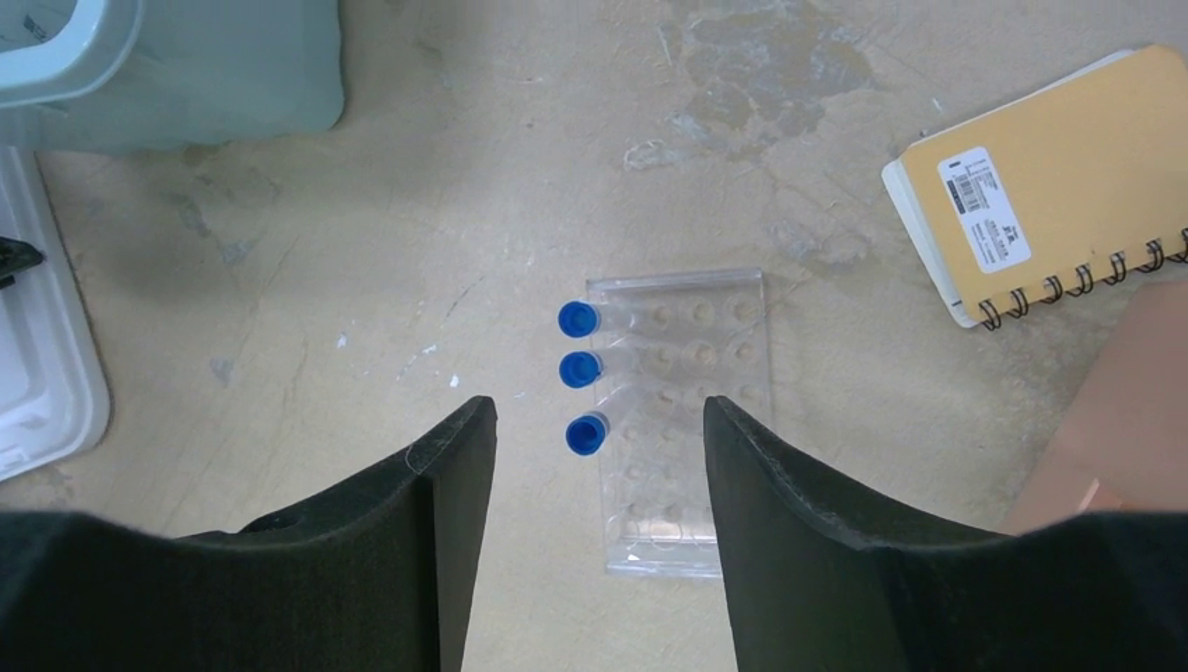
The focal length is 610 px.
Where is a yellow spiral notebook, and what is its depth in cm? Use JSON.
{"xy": [1037, 195], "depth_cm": 24.4}
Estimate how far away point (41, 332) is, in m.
0.371
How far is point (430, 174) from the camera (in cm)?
31.8
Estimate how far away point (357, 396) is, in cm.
33.7
